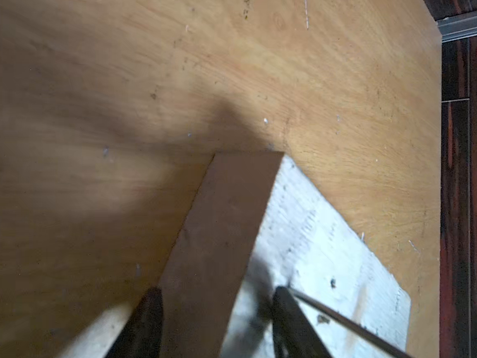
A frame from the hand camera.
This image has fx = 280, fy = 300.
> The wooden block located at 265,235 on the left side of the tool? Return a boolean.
False
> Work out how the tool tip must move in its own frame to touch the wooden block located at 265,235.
Right 18 mm, up 21 mm and forward 7 mm
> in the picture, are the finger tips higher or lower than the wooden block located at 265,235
Lower
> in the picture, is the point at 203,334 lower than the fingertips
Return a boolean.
True
